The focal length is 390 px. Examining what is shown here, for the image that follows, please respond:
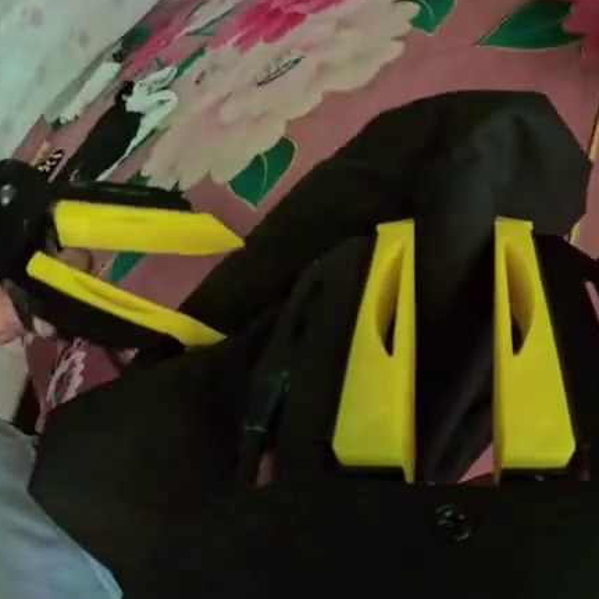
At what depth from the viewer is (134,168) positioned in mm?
986

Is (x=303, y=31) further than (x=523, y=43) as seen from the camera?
Yes

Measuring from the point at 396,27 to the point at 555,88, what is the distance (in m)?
0.42

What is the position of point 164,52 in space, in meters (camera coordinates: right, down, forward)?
(-0.709, -1.065, 1.592)

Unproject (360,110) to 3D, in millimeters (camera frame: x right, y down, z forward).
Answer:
(85, -301, 577)

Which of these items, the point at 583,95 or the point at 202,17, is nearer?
the point at 583,95

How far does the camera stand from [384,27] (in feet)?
2.25

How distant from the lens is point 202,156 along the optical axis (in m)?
0.80

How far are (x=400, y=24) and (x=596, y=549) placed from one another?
87.4cm

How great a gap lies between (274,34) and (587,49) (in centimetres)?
87.2

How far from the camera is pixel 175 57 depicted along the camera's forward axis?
141.0 cm

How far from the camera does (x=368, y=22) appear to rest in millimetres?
727

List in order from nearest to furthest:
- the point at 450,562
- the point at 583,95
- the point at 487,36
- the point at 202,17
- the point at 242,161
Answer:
the point at 450,562 → the point at 583,95 → the point at 487,36 → the point at 242,161 → the point at 202,17

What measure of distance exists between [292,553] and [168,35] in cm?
233.2

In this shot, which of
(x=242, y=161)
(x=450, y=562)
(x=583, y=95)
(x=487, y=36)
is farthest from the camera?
(x=242, y=161)

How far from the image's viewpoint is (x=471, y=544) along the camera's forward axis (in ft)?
0.15

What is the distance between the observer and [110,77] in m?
2.00

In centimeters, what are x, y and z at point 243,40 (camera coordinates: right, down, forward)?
(-23.0, -77.5, 107.8)

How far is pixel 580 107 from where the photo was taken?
0.35m

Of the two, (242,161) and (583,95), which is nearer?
(583,95)

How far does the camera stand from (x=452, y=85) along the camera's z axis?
1.616 ft

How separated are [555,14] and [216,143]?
710 millimetres

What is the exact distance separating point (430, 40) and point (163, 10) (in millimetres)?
2375
